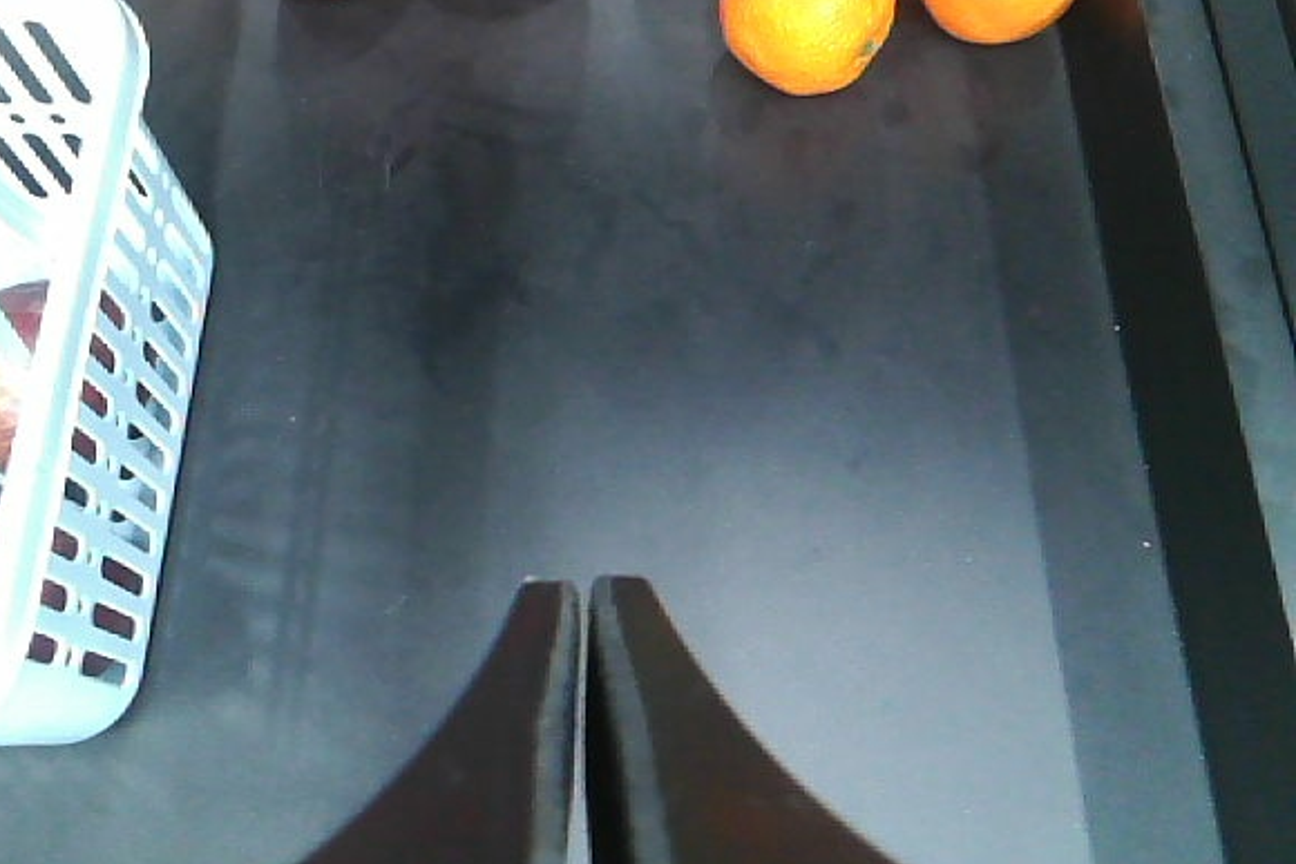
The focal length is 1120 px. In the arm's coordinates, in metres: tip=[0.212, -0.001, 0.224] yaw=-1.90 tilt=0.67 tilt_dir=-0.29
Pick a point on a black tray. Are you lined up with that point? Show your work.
Black tray: at (901, 365)
Going straight down, the gripper lands at: (586, 716)
Error right in the image: about 0.128 m
Error up in the image: about 0.140 m
Image right, in the arm's axes = (cos(yaw), sin(yaw)) = (cos(-1.90), sin(-1.90)) = (-0.323, -0.946)
Image up, in the arm's axes = (-sin(yaw), cos(yaw)) = (0.946, -0.323)
Move = error right * image right + error up * image up = 0.128 * (-0.323, -0.946) + 0.140 * (0.946, -0.323) = (0.091, -0.166) m
New position = tip + move = (0.212, -0.001) + (0.091, -0.166) = (0.303, -0.167) m
Length of the move = sqrt(0.091^2 + (-0.166)^2) = 0.189 m
Lined up (within 0.02 m)? 0.189 >= 0.02, so no
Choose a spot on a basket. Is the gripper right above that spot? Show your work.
Basket: at (32, 106)
Going straight down, the gripper lands at: (586, 716)
Error right in the image: about -0.211 m
Error up in the image: about 0.219 m
Image right, in the arm's axes = (cos(yaw), sin(yaw)) = (cos(-1.90), sin(-1.90)) = (-0.323, -0.946)
Image up, in the arm's axes = (-sin(yaw), cos(yaw)) = (0.946, -0.323)
Move = error right * image right + error up * image up = -0.211 * (-0.323, -0.946) + 0.219 * (0.946, -0.323) = (0.275, 0.129) m
New position = tip + move = (0.212, -0.001) + (0.275, 0.129) = (0.487, 0.128) m
Length of the move = sqrt(0.275^2 + 0.129^2) = 0.304 m
Lined up (within 0.02 m)? 0.304 >= 0.02, so no
